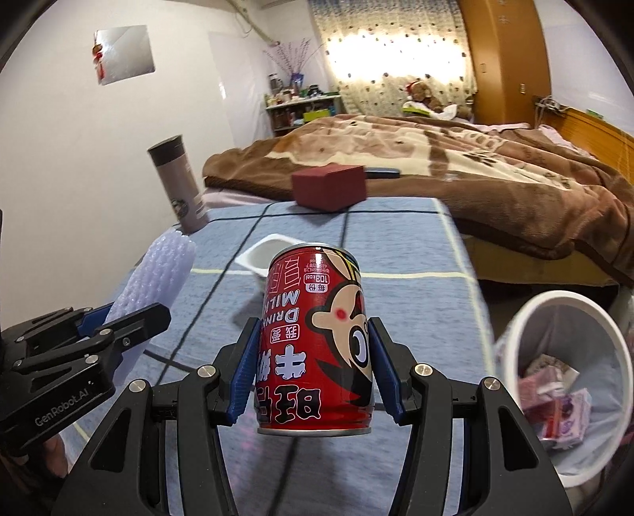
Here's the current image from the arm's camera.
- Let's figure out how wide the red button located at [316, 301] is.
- I can't see the red button here.
